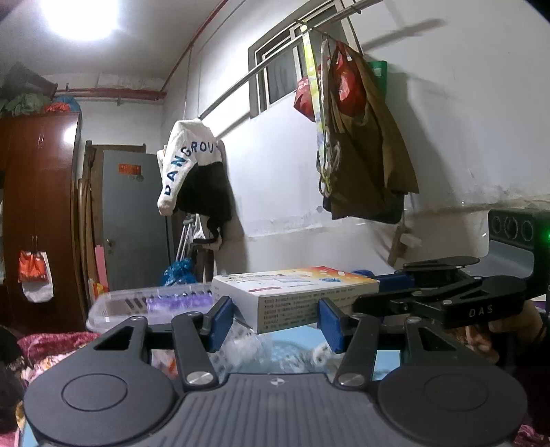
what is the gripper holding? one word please box
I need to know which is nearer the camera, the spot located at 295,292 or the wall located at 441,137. the spot located at 295,292
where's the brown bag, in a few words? hanging on the right wall
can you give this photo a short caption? robot gripper at work in a cluttered room
